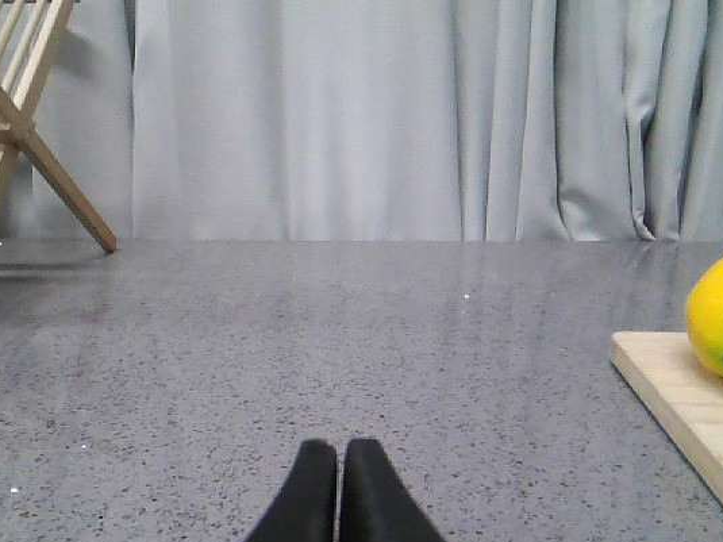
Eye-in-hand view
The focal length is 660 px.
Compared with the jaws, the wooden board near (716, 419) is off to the right.
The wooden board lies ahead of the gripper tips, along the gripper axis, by 169mm.
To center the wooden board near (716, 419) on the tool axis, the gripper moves 175mm right and 89mm down.
